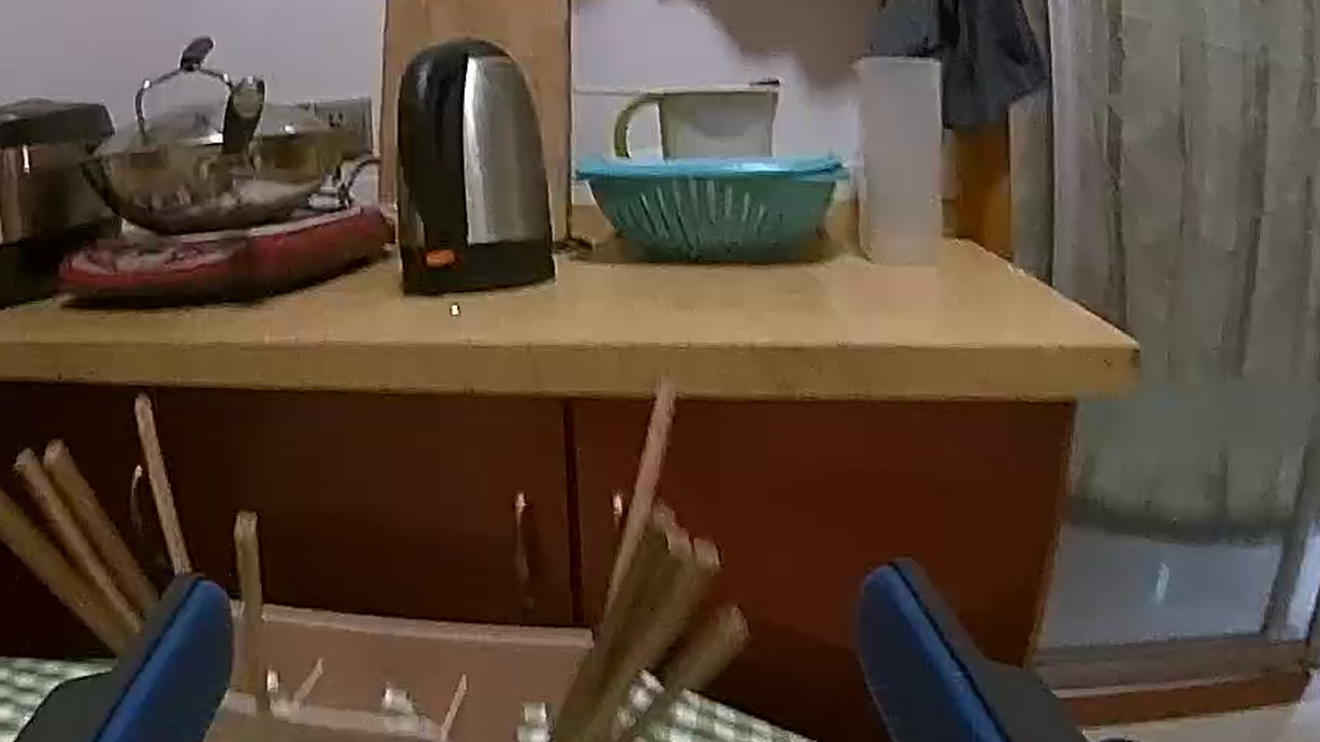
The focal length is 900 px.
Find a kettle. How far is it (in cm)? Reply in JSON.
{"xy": [474, 193], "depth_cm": 80.0}
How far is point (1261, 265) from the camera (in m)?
1.182
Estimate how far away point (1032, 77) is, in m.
0.953
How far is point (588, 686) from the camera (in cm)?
25.1
